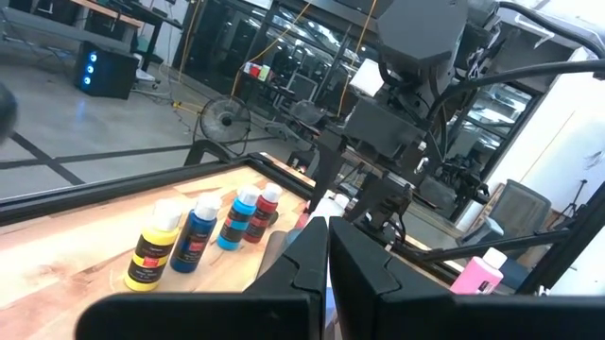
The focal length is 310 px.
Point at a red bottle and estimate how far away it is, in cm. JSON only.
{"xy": [269, 197], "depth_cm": 48.2}
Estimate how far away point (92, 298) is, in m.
0.29
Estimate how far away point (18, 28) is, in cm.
259.7
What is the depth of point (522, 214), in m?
2.60
